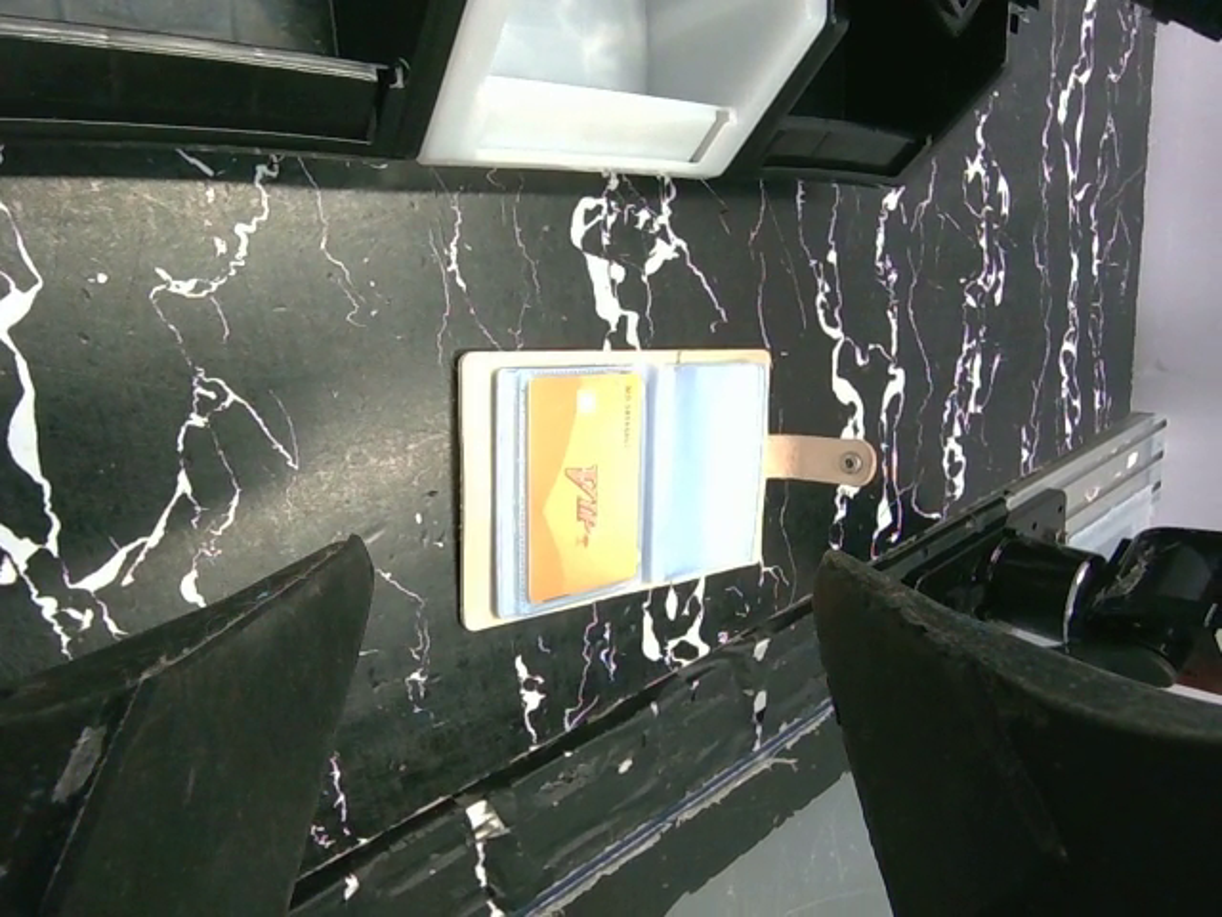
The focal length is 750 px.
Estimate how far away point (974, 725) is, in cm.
8.4
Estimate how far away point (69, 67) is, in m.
0.158
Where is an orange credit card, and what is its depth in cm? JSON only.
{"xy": [583, 419], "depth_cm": 28.7}
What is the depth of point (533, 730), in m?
0.309
